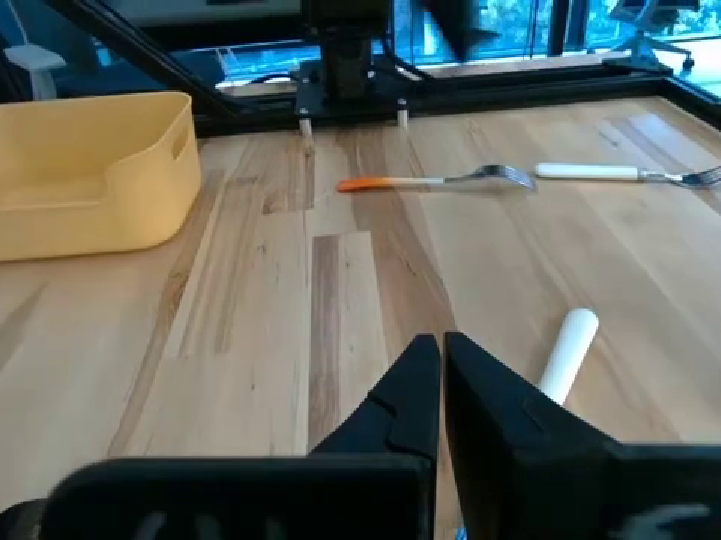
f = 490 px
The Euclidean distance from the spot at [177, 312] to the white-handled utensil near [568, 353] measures 9.6 inches.
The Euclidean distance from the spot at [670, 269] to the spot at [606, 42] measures 135.2 inches.
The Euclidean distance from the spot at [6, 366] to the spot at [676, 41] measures 151.8 inches.
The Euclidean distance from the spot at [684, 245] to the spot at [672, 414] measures 6.1 inches.
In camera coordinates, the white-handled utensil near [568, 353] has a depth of 10.3 inches.
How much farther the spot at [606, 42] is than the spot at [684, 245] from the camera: 107.8 inches.
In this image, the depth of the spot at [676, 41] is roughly 118.4 inches.
